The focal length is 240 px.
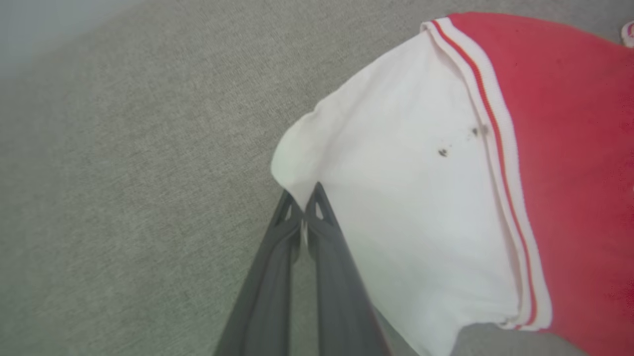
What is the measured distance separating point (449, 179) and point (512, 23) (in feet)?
0.32

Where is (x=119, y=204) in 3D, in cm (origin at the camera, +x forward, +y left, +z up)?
(13.5, 11.1, -2.0)

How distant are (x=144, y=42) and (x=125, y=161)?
0.305 ft

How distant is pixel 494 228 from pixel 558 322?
5.8 cm

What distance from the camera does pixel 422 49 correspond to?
0.433 feet

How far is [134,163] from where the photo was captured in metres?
0.14

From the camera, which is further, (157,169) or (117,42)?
(117,42)

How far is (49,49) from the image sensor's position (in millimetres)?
181

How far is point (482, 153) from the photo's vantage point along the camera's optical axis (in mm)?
121

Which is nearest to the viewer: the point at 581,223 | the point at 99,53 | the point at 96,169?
the point at 581,223

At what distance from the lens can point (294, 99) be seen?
14.7 centimetres

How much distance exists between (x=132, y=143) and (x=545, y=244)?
0.23 meters

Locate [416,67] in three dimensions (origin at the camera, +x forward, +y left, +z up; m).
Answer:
(0.130, -0.055, 0.055)

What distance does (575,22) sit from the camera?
0.16 metres

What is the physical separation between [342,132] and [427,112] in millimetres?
46

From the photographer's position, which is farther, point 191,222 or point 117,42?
point 117,42

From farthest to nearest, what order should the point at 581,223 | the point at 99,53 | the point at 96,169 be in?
1. the point at 99,53
2. the point at 96,169
3. the point at 581,223

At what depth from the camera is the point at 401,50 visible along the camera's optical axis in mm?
133

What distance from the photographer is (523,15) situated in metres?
0.16

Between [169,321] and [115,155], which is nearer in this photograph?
[169,321]

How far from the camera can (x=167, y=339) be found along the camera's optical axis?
117 mm

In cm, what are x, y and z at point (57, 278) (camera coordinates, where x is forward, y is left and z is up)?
(12.6, 14.4, -6.0)

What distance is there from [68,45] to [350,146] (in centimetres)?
23.7
